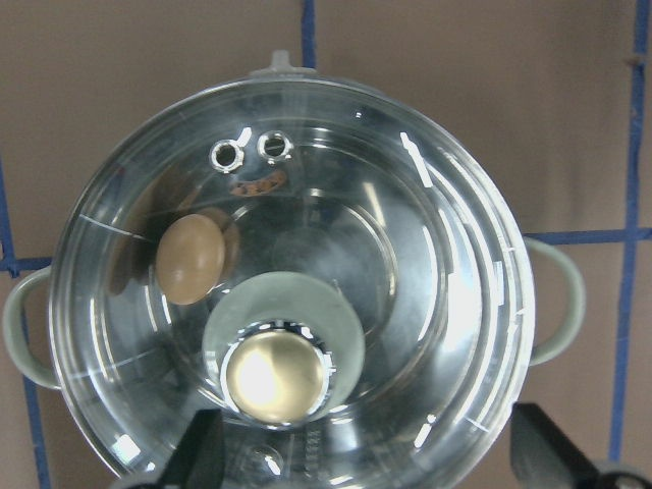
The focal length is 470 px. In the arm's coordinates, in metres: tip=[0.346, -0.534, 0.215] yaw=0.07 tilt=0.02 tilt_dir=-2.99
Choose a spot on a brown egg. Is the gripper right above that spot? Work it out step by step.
Brown egg: pixel (191, 247)
Spot straight below the gripper: (358, 369)
Gap right in the image ~ -0.099 m
Gap up in the image ~ 0.046 m
Image right, in the arm's axes = (cos(yaw), sin(yaw)) = (cos(0.07), sin(0.07)) = (0.998, 0.070)
Image up, in the arm's axes = (-sin(yaw), cos(yaw)) = (-0.070, 0.998)
Move = gap right * image right + gap up * image up = -0.099 * (0.998, 0.070) + 0.046 * (-0.070, 0.998) = (-0.102, 0.039) m
Goal = tip + move = (0.346, -0.534) + (-0.102, 0.039) = (0.244, -0.495) m
Length of the move = sqrt((-0.102)**2 + 0.039**2) = 0.109 m
Lined up (within 0.02 m)? 0.109 >= 0.02, so no
